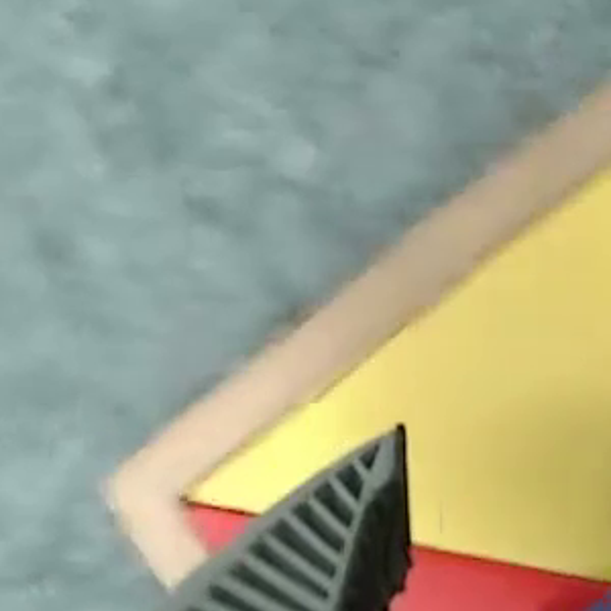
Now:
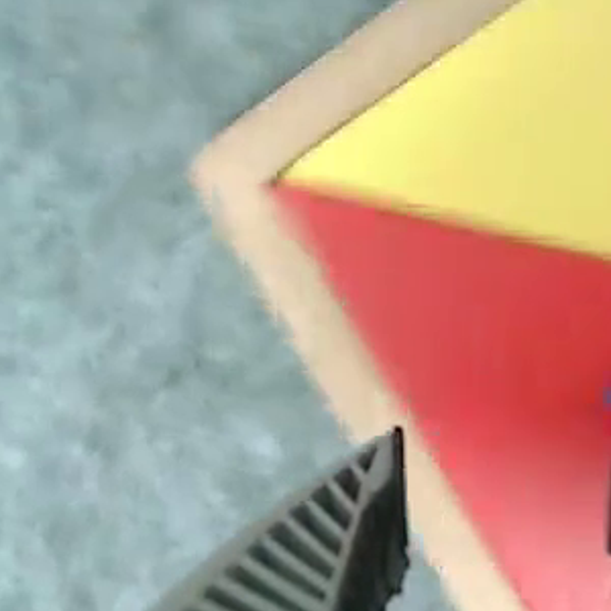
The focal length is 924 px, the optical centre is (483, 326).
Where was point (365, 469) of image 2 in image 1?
on the gripper
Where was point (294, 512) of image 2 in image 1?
on the gripper
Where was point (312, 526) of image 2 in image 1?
on the gripper
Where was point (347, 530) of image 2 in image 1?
on the gripper
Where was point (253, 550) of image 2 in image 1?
on the gripper
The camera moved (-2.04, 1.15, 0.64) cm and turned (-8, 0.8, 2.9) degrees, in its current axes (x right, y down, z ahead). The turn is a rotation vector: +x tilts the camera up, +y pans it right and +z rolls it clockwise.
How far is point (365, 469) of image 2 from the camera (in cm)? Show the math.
Same point in image 1: it moves with the camera, so can't triangulate
Estimated depth ~ 11.4 cm
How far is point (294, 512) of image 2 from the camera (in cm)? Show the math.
Same point in image 1: it moves with the camera, so can't triangulate
Estimated depth ~ 10.4 cm
